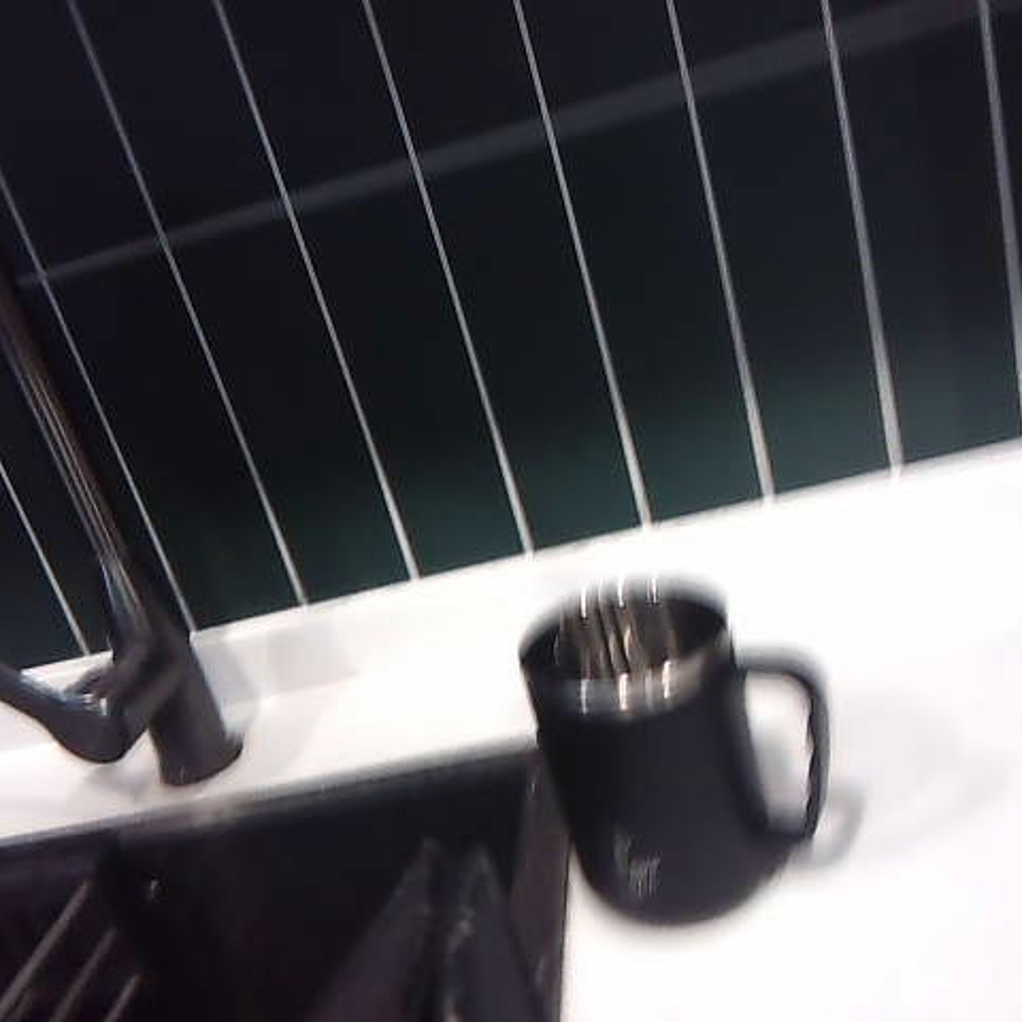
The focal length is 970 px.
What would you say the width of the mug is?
The physical width of the mug comes out to 11.0cm.

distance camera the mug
The distance between the camera and the mug comes out to 34.6cm.

